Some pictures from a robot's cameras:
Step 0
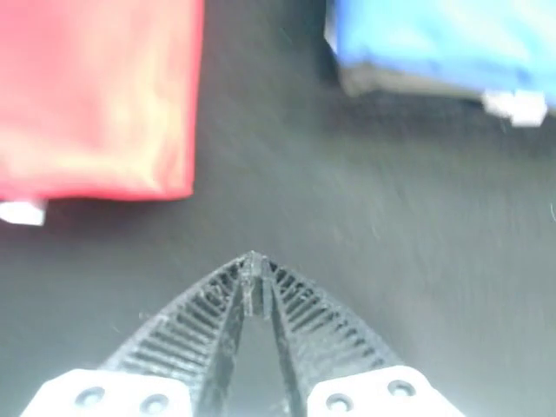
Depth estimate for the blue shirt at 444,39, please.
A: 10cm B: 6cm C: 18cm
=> C
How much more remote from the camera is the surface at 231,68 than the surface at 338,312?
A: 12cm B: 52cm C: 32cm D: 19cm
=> A
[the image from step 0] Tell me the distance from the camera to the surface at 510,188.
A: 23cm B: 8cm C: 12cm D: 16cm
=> A
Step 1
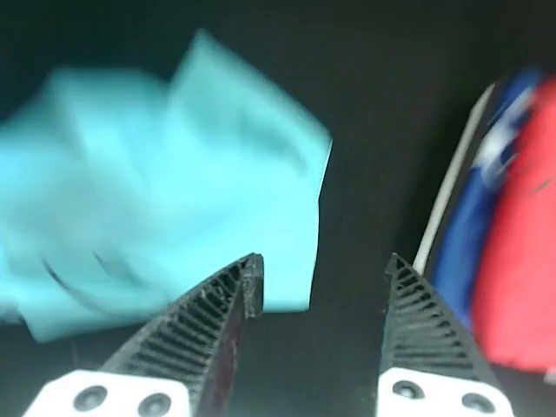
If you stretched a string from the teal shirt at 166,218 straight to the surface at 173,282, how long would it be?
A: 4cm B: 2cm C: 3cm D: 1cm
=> A
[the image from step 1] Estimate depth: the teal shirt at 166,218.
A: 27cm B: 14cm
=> A
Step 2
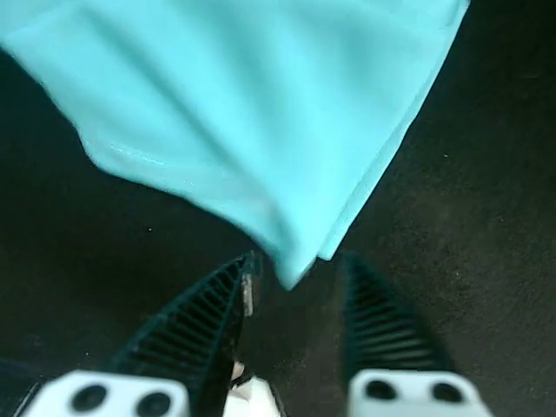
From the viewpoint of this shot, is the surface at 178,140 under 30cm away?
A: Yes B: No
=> A
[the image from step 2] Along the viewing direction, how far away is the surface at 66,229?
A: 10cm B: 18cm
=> B
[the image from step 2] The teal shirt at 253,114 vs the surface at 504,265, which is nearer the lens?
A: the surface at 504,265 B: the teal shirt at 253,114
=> B
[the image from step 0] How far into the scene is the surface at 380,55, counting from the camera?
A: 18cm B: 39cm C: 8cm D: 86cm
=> A
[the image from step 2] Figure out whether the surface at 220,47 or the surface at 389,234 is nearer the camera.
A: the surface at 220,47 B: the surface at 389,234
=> A
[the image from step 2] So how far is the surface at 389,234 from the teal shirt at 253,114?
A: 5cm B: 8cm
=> B
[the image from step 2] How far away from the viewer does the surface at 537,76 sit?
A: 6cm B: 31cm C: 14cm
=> C
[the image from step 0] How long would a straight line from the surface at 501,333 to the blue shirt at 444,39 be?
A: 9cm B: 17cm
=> B
